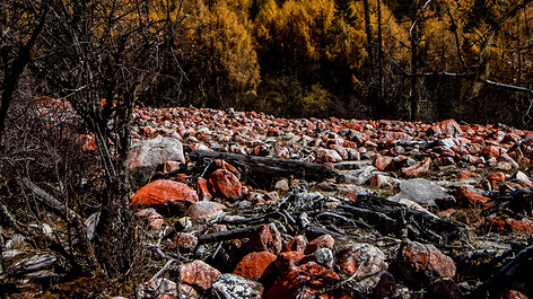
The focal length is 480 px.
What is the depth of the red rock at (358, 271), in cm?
275.0
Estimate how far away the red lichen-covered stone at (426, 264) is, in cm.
271.1
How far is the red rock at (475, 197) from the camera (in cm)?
435.2
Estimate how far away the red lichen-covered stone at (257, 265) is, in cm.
301.4
